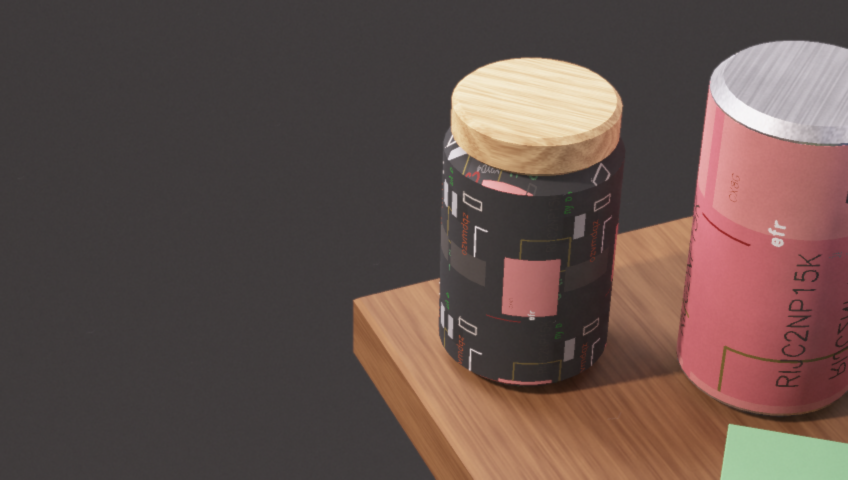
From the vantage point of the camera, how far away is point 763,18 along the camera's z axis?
7.493 feet

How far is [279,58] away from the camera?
7.126 ft

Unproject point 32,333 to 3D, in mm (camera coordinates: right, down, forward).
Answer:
(-385, 92, 1704)

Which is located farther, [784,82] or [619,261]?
[619,261]

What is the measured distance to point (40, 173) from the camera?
194.4cm

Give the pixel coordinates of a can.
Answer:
(771,234)

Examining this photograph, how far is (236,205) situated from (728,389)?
1.32 m

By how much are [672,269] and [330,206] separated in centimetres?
121.7

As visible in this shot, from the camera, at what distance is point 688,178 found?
1.96 metres

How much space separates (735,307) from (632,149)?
4.654ft

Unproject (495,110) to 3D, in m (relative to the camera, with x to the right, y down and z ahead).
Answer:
(0.024, -0.044, 0.589)

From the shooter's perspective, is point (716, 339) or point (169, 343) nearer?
point (716, 339)

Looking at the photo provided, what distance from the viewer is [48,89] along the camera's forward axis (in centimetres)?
209.9

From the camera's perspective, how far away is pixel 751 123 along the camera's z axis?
56.3 cm

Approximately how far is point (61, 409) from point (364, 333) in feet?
3.25

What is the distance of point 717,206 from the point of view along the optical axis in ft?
1.93

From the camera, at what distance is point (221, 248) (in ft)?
6.00
